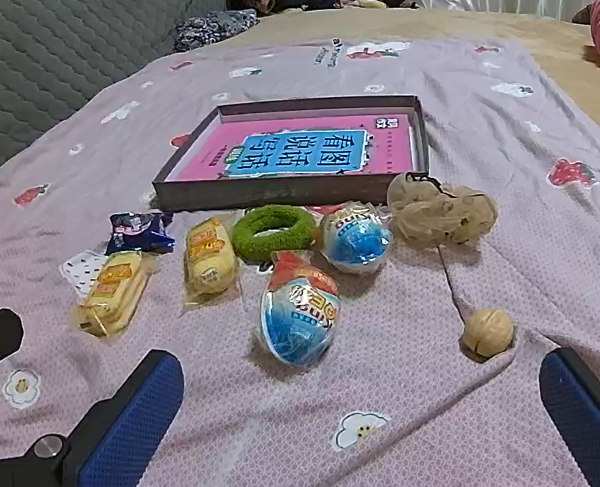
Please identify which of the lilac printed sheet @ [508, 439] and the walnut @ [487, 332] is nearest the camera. the lilac printed sheet
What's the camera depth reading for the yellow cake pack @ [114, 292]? around 32.4 centimetres
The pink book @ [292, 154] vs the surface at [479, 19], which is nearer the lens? the pink book @ [292, 154]
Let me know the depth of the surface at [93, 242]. around 42.8 centimetres
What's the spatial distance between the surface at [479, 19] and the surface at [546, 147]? around 111.8 centimetres
